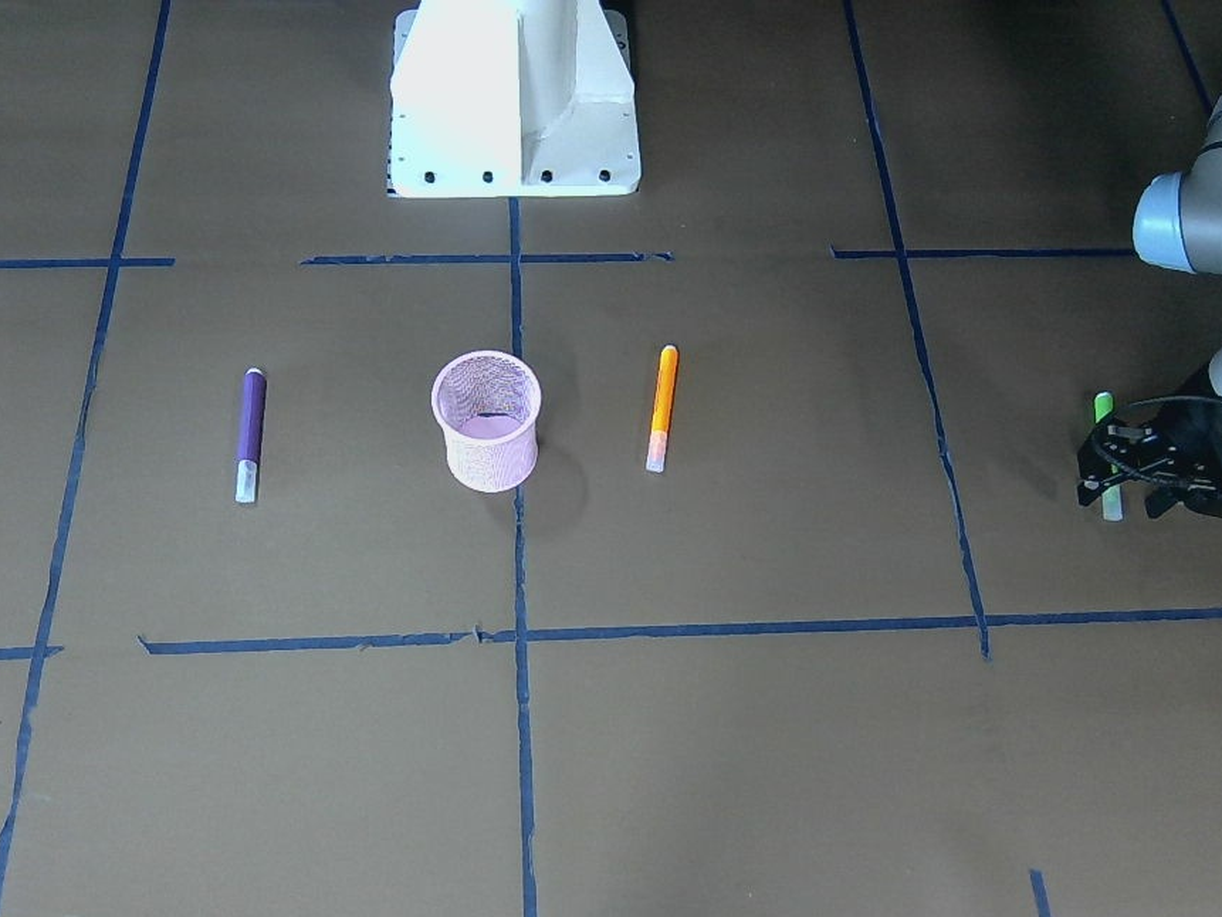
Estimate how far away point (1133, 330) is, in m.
1.00
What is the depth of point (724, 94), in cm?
110.8
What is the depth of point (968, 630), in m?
0.85
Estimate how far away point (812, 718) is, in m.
0.82
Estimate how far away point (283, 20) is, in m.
1.12
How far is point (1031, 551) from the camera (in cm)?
88.9
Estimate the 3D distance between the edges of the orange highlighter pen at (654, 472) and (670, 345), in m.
0.13
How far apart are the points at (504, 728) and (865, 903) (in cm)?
31.3
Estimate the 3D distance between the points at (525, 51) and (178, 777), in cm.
72.1
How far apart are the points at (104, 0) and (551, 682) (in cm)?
94.3
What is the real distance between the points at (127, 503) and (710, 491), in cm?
52.3
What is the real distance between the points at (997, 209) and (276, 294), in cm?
76.2
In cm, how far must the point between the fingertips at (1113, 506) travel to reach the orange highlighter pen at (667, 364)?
42.9
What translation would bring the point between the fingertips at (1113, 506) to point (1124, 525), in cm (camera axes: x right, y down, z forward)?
1.5, 1.8, 0.8
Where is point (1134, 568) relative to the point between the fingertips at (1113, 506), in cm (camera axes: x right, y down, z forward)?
1.5, 5.7, -0.8
